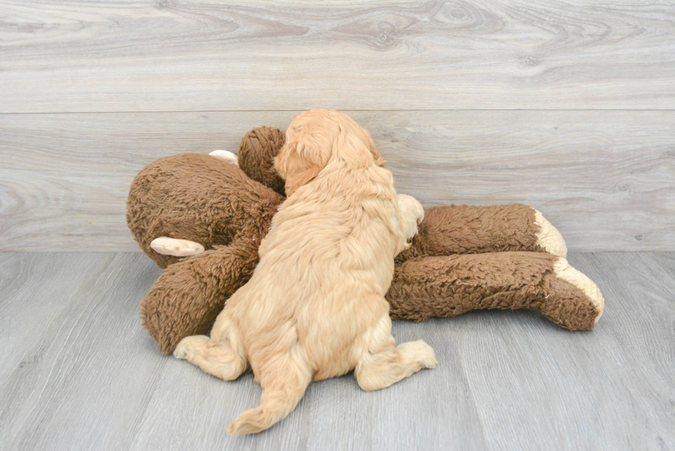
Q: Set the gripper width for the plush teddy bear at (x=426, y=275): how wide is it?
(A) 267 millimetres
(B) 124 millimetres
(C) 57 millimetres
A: (A)
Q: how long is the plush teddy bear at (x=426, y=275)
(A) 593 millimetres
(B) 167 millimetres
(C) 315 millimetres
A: (A)
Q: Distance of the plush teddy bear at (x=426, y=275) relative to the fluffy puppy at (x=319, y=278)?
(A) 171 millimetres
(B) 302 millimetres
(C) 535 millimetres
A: (A)
